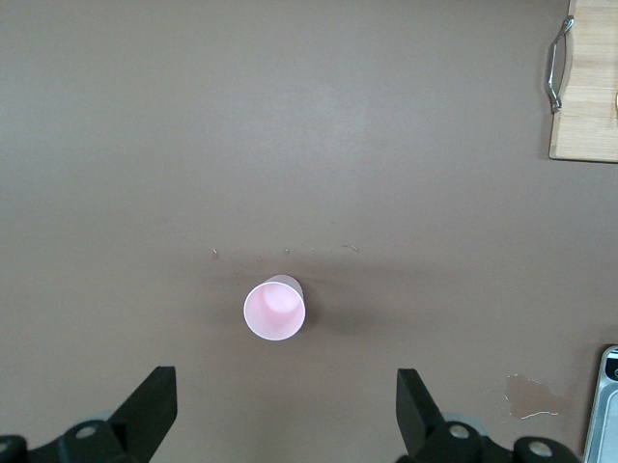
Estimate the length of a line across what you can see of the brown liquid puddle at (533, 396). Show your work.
Physical span ~ 7.6 cm
Endpoints: (505, 396), (557, 396)
Span in pixels = 557 - 505 = 52 px
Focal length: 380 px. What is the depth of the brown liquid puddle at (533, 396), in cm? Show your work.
Depth = focal length * physical span / span in pixels = 380 * 7.6 / 52 = 55.5 cm
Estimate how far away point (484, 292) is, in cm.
53.3
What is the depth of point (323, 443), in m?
0.58
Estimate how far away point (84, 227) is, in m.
0.55
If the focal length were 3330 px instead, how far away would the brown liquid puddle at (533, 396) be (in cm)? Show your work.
Depth = focal length * physical span / span in pixels = 3330 * 7.6 / 52 = 486.7 cm
